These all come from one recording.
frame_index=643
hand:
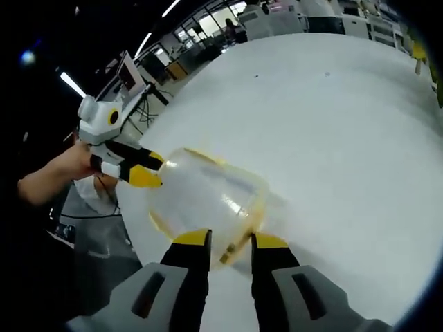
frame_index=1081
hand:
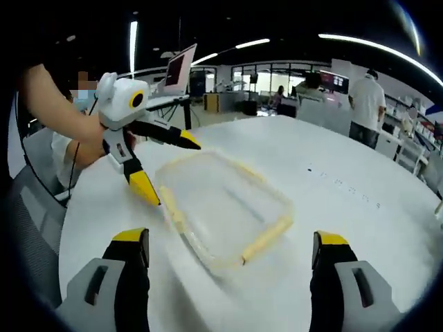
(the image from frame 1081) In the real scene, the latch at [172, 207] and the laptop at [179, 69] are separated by 67.7 cm, point to point.
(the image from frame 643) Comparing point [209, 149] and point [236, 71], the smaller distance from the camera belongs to point [209, 149].
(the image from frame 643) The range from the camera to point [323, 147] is 18.5 cm.
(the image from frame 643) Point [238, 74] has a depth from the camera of 45.2 cm.
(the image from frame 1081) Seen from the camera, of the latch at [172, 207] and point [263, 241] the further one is the latch at [172, 207].
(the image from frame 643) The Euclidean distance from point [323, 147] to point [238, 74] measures 42.0 cm.
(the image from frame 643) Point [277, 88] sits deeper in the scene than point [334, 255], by 19.1 cm.
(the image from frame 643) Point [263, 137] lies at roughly 25.2 cm from the camera.
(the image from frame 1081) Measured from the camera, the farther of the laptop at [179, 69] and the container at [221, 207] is the laptop.
